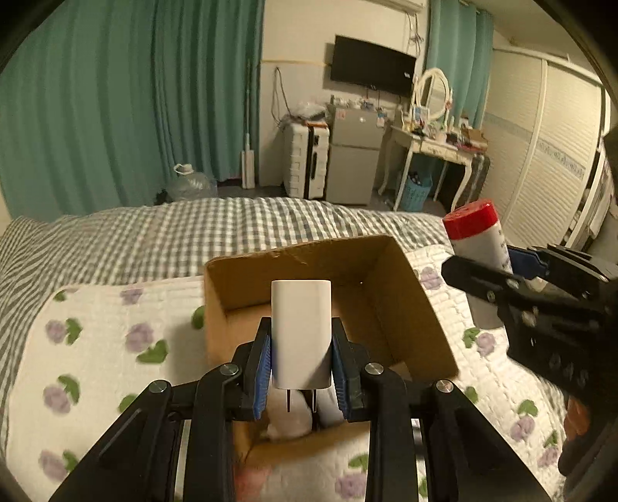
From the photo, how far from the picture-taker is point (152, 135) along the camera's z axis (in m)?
1.492

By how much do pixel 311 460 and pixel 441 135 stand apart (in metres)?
2.214

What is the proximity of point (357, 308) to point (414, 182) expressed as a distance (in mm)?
1887

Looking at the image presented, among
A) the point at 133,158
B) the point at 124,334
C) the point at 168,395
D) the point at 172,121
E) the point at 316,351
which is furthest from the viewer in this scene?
the point at 172,121

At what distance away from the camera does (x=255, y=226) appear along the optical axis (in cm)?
38.9

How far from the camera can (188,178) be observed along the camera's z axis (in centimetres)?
131.2

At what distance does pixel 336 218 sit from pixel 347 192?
1480 millimetres

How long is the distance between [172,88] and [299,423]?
88.68 inches

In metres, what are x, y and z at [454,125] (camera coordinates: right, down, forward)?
(1.472, -1.328, 1.621)

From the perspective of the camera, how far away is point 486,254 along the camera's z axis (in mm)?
92

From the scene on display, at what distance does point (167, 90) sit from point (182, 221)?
74.08 inches

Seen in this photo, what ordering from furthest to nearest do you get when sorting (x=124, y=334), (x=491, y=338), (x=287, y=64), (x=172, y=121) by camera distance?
(x=172, y=121) > (x=287, y=64) > (x=491, y=338) > (x=124, y=334)

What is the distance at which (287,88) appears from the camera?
151.5cm

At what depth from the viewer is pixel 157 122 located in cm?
148.4

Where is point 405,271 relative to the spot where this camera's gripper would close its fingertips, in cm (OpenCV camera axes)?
(12.0, -2.7, 12.0)

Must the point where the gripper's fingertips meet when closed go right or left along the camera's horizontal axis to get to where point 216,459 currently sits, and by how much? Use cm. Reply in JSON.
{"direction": "left", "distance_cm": 2.0}

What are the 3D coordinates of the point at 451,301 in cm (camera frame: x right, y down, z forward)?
(25.0, 6.1, 33.0)

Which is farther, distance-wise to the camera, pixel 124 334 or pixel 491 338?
pixel 491 338

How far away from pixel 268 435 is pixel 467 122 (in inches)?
106.54

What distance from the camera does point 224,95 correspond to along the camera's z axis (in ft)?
5.027

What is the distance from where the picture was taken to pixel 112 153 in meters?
0.997

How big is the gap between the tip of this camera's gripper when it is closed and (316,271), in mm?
157

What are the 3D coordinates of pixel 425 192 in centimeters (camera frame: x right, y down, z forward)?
(107.6, -61.5, 177.4)

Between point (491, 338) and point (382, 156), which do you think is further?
point (382, 156)

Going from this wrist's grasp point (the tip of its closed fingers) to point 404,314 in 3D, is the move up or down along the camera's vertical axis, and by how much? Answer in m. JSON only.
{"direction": "down", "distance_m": 0.024}

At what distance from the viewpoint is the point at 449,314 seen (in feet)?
1.036
